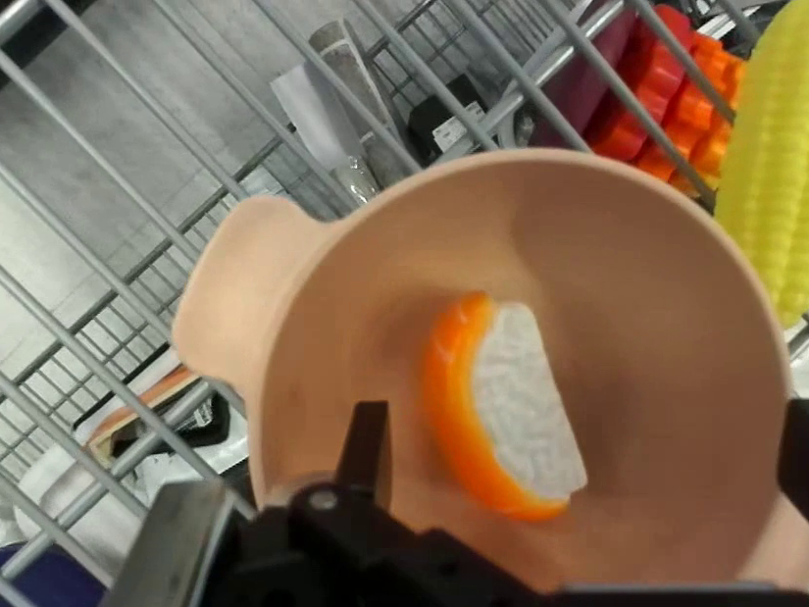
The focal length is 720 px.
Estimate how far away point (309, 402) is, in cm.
17.1
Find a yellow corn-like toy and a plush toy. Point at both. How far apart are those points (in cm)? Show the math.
Yellow corn-like toy: at (794, 145), depth ≈ 18.8 cm
Plush toy: at (505, 421), depth ≈ 19.3 cm
Difference in the image plane ≈ 10.5 cm
Depth difference = 19.3 − 18.8 = 0.5 cm
Total distance = √(difference in the image plane² + depth difference²) = √(10.5² + 0.5²) = 10.5 cm
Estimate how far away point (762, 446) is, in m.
0.173
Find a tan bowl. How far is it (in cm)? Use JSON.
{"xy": [668, 284], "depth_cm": 18.0}
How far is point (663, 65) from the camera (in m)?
0.559
